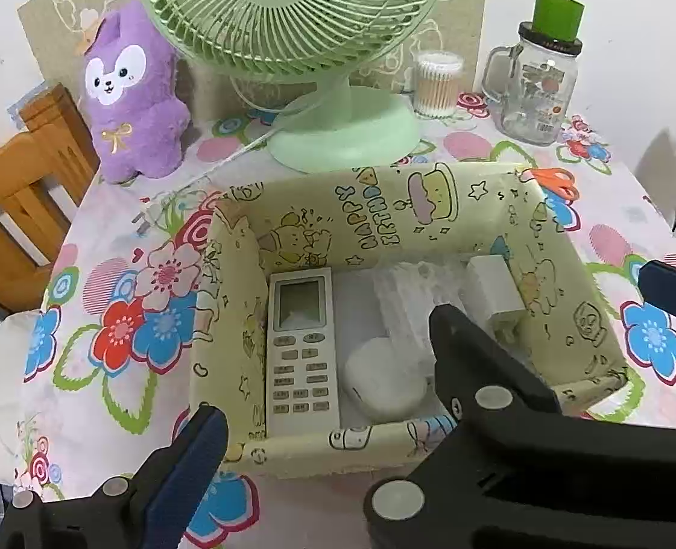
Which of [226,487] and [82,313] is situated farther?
[82,313]

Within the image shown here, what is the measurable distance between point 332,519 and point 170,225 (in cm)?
30.5

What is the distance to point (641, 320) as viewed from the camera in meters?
0.239

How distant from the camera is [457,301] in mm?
237

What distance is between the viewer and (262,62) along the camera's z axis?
244 mm

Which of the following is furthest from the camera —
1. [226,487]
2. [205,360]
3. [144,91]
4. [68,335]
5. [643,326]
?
[144,91]

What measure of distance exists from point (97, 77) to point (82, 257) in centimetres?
20.7

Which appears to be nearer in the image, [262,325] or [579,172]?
[262,325]

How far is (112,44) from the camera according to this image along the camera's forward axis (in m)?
0.304

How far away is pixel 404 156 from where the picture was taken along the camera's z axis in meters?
0.373

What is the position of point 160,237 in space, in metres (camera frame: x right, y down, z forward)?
(-0.178, -0.040, 0.341)

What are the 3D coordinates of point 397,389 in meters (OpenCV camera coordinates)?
(0.035, 0.067, 0.207)

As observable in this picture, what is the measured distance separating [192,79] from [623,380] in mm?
532

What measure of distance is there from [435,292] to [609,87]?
563 millimetres

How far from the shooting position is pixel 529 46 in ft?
0.981

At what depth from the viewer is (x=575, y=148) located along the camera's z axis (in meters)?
0.381

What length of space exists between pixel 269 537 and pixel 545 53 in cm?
48.3

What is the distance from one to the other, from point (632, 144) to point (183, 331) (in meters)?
0.829

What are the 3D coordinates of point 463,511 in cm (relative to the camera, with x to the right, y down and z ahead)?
(1.8, 3.4, 4.3)

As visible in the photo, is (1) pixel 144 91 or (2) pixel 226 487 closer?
(2) pixel 226 487

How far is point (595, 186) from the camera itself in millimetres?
338

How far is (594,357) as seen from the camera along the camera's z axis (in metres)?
0.148

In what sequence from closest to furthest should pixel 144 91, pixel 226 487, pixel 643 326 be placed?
pixel 226 487 → pixel 643 326 → pixel 144 91
